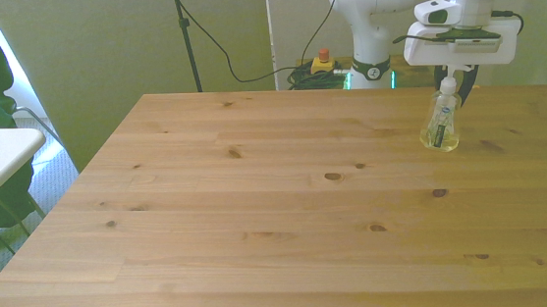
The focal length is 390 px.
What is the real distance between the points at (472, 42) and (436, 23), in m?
0.085
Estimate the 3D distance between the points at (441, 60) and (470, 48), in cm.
5.4
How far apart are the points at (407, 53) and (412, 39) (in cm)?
2.8
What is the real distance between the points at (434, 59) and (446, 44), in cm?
3.3
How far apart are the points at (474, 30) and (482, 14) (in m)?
0.034
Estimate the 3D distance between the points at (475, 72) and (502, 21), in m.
0.099
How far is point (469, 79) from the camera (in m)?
0.736
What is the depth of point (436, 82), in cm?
73.9
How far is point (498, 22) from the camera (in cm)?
68.3
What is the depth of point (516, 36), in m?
0.688
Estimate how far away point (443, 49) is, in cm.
70.1
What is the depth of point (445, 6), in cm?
65.5
